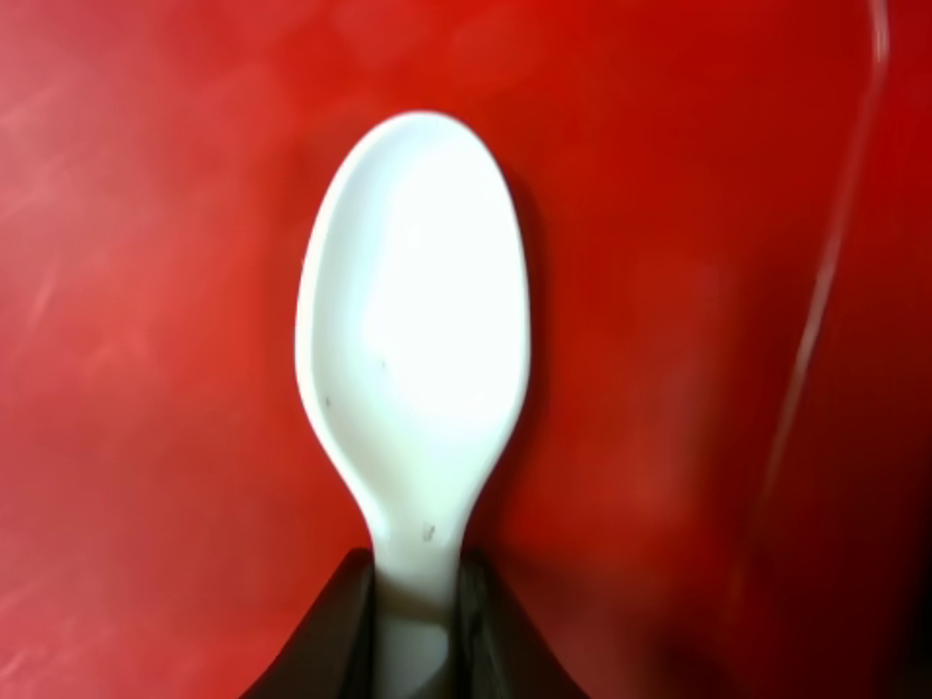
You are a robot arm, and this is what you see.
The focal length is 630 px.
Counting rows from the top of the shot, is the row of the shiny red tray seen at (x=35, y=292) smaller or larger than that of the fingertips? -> Smaller.
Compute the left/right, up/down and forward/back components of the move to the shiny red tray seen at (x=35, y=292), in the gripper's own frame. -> Left by 5.8 cm, up by 3.9 cm, forward by 1.8 cm.
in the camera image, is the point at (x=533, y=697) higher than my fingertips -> No.
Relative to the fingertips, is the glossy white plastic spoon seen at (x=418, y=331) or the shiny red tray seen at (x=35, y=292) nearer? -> The glossy white plastic spoon.
